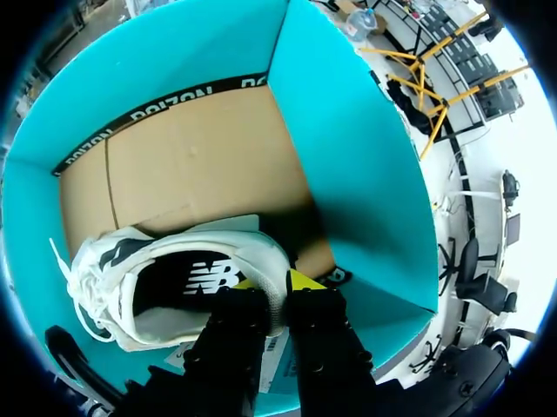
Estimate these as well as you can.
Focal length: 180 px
Along the camera's viewing axis, the white shoe at [149, 287] is 11.2cm out.
The range from the camera to point [296, 80] is 15.2cm.
Depth comparison of point [231, 129] and point [419, 187]: the farther is point [231, 129].
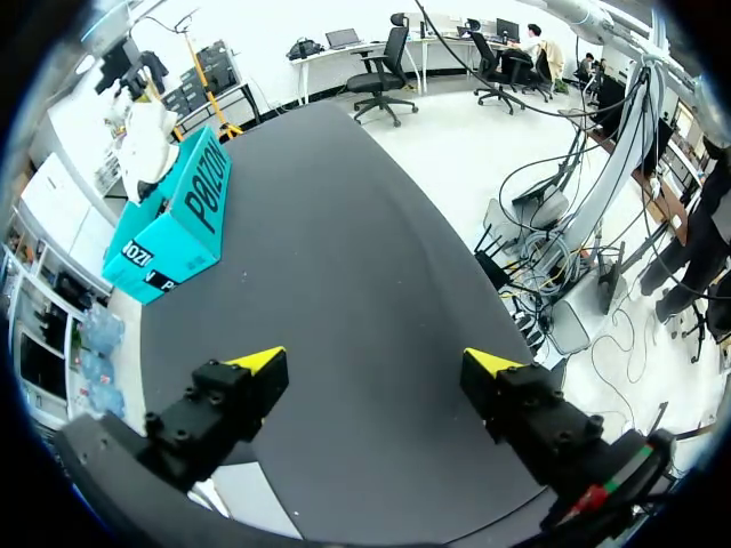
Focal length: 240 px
Along the camera's viewing axis, the shoebox at [184, 218] is 31.4cm out.
The range from the camera to point [415, 413] is 24.9cm.
Depth comparison of point [328, 129] and point [428, 159]: the farther is point [428, 159].
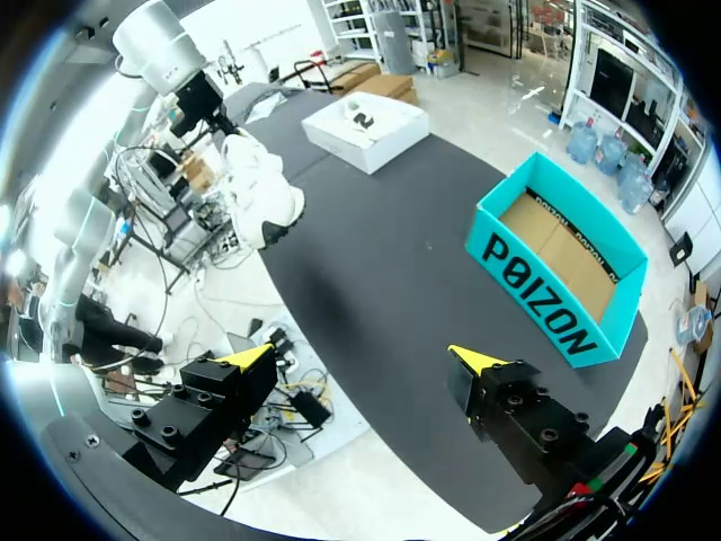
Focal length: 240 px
Along the camera's viewing axis, point [240, 168] is 29.0cm out.
The range from the camera to the teal box at [558, 265] is 43.8cm.
Depth comparison of point [551, 258] and point [290, 65]: the farther is point [290, 65].
